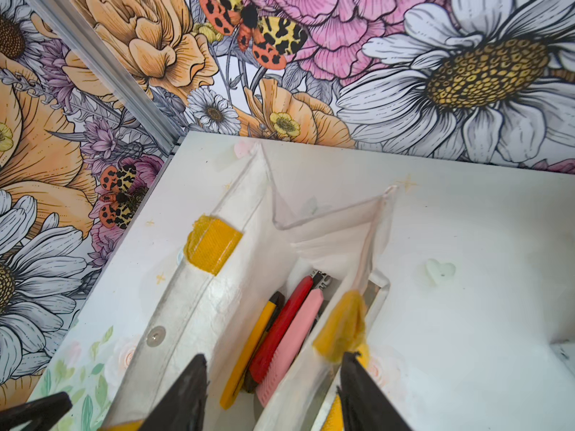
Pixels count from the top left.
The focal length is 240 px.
I'd like to know how much farther the spot at pixel (75, 269) is than the spot at pixel (410, 172) from where the camera is. (in mm) Tell me briefly. -> Estimated 92 millimeters.
What's the distance to the spot at pixel (220, 272) from the camera position? (in mm) Tell me briefly. -> 204 millimeters from the camera.
What depth would a depth sensor at the camera report for the spot at pixel (149, 113)? (in mm) Tell me briefly. -> Maybe 582 millimeters.
Would you say the spot at pixel (117, 291) sits under 190 millimeters away from the camera? True or false? -> false
How far is the spot at pixel (249, 167) from me, looking through this camera? (in mm) Tell me briefly. -> Roughly 194 millimeters.
distance camera the spot at pixel (546, 162)
(in mm) Tell me briefly. -> 358 millimeters.
What is the true 3D distance from the spot at pixel (220, 272) to the spot at pixel (410, 172)? (in mm) Tell me briefly. -> 347 millimeters
